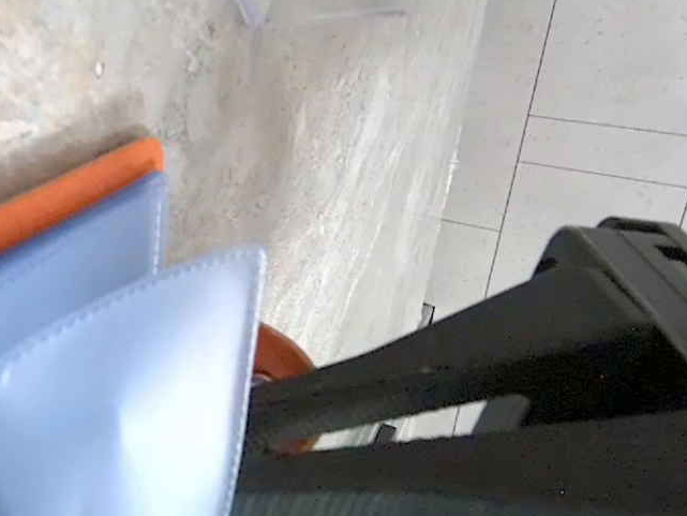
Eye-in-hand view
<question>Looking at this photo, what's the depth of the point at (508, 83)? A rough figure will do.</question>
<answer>Approximately 71 cm</answer>
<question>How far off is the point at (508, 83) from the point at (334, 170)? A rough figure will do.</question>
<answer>Approximately 48 cm</answer>
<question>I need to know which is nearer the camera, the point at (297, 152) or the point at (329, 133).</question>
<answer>The point at (297, 152)</answer>
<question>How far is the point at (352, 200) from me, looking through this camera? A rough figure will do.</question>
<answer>Approximately 30 cm</answer>
